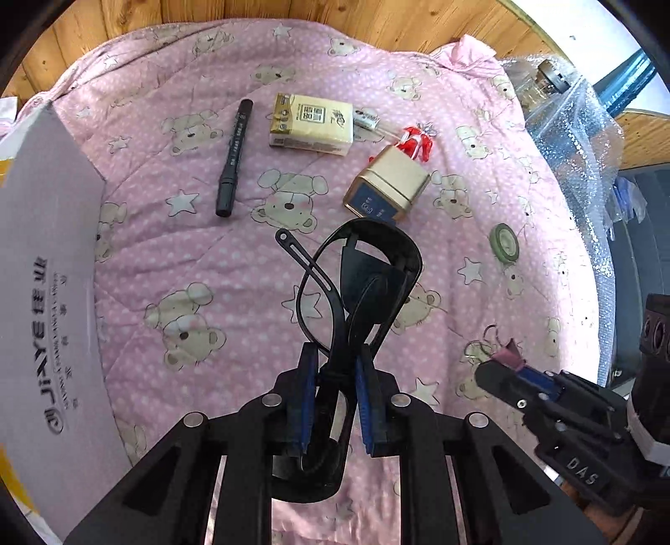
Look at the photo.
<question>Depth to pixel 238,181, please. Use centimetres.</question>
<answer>19.3 cm.</answer>
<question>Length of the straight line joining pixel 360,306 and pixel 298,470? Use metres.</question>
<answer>0.081 m.</answer>
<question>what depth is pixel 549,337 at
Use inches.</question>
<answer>10.3 in.</answer>
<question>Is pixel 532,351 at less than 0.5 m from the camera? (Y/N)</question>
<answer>Y.</answer>
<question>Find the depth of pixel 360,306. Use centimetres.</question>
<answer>10.7 cm.</answer>
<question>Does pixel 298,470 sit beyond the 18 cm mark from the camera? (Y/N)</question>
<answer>N.</answer>
